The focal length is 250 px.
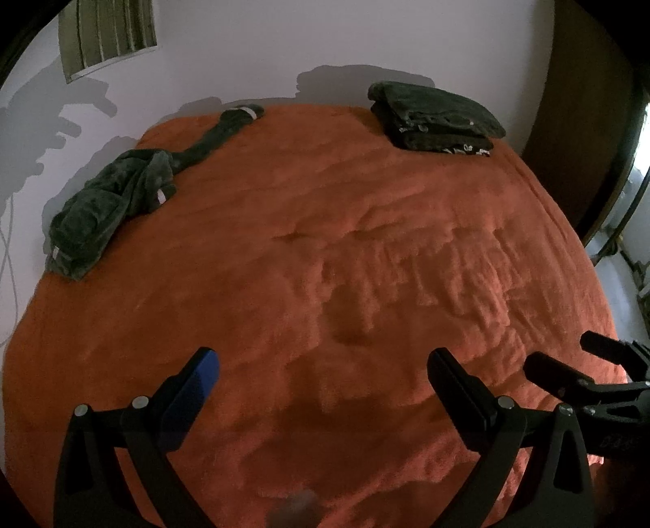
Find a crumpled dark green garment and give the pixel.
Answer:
(109, 199)

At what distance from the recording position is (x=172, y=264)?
36.5 centimetres

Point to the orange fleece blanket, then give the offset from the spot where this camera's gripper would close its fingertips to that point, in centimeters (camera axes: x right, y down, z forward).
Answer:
(345, 264), offset (3.4, -4.9, 24.1)

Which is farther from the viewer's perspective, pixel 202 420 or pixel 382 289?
pixel 382 289

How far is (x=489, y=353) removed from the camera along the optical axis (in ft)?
0.915

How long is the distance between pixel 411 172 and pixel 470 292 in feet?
1.057

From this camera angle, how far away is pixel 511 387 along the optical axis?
0.798 ft

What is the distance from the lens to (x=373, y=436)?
0.230 metres

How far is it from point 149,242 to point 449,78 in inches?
49.03

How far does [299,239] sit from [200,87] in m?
1.035

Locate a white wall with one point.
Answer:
(284,44)

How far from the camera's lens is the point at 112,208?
1.221ft

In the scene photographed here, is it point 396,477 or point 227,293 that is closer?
point 396,477

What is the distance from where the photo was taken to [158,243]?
1.284ft

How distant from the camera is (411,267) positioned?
368 millimetres

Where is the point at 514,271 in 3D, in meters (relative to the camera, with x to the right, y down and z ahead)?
(0.354, -0.006, 0.364)

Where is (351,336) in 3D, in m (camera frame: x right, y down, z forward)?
(0.036, 0.078, 0.308)

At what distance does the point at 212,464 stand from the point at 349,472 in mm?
155

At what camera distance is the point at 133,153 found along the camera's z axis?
0.445 meters

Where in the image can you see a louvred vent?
(108, 34)
